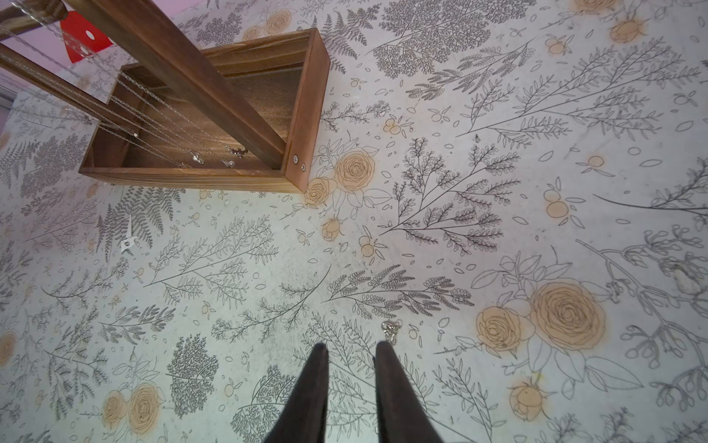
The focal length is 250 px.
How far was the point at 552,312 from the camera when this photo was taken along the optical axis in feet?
0.554

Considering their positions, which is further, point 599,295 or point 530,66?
point 530,66

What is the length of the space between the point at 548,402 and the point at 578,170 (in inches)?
6.13

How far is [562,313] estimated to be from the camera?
0.549 ft

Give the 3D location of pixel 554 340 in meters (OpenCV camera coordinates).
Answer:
(0.138, 0.078, 0.164)

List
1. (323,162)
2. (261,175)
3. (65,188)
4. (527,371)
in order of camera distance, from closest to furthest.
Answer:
(527,371) < (261,175) < (323,162) < (65,188)

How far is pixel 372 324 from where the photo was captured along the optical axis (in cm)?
19.2

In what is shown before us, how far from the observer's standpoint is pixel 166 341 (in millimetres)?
230

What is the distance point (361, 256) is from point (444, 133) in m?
0.125

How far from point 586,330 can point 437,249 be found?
0.104m

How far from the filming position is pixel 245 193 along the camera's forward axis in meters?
0.251

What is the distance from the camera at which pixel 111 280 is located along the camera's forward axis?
0.261m

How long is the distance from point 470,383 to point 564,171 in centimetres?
16.4

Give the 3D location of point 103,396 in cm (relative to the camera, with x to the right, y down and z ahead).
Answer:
(-23.0, 15.9, 22.9)

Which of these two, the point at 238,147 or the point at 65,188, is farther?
the point at 65,188

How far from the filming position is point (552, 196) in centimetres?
18.8

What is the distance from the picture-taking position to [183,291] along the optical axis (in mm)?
239

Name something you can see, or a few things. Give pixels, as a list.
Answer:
- chain (391,331)
